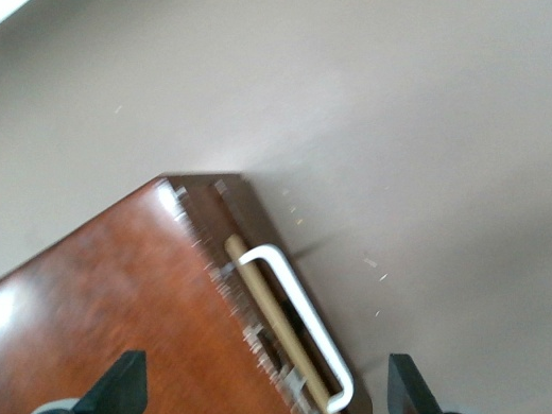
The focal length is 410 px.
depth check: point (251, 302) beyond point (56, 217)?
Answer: no
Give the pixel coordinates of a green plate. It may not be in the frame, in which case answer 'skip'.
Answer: skip
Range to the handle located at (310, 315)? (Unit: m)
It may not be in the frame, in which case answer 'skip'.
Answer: 0.365
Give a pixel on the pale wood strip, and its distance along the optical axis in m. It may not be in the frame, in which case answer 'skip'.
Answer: (275, 320), 0.369 meters
